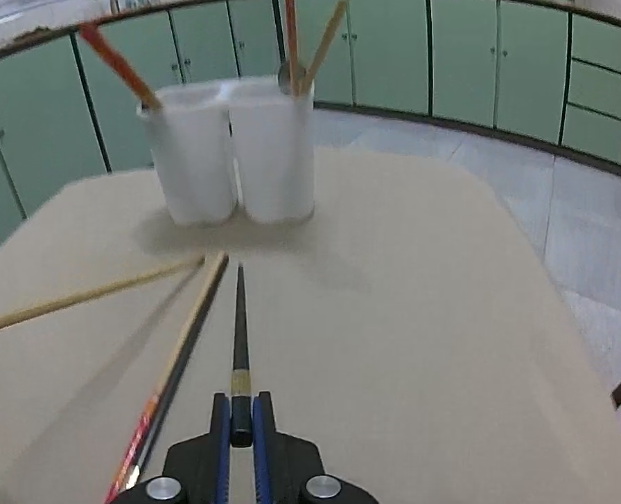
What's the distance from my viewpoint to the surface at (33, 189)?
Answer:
135.8 centimeters
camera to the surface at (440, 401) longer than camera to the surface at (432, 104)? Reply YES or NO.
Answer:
NO
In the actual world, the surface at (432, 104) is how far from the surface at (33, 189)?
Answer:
198.2 centimeters
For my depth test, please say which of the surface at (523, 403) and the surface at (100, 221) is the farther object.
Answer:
the surface at (100, 221)
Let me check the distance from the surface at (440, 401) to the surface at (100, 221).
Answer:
38.3 centimeters
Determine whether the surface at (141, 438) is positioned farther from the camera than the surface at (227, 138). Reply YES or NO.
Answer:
NO
